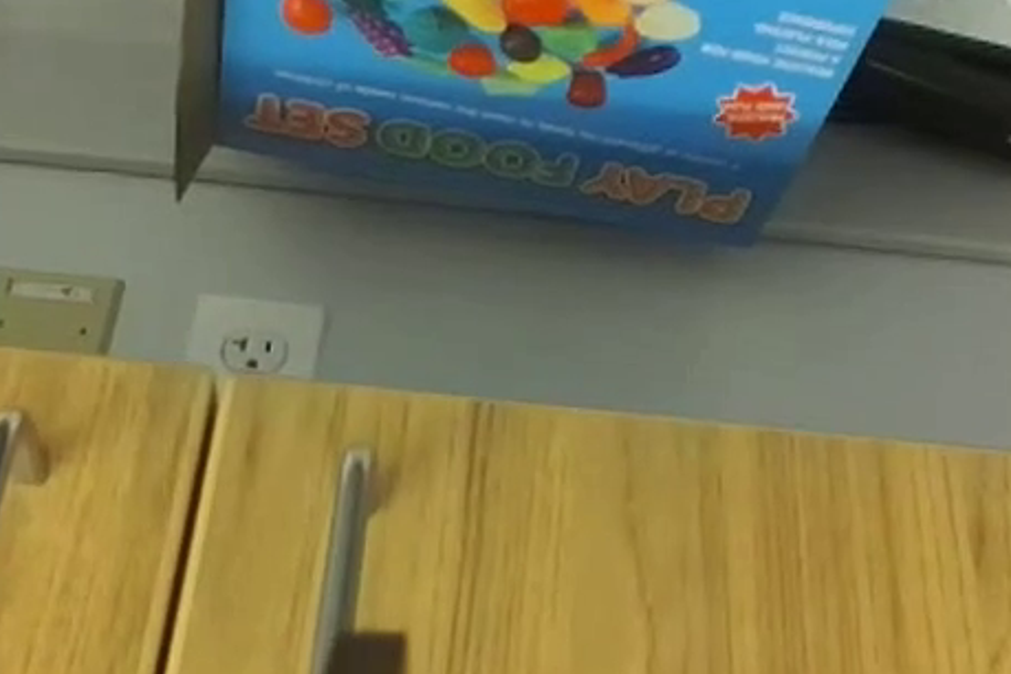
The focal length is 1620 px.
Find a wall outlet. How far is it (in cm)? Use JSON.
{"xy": [254, 338], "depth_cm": 84.3}
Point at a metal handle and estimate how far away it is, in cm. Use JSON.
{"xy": [9, 459], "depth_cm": 36.1}
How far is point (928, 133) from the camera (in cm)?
92.1
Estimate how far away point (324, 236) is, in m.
0.878
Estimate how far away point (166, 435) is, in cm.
38.5
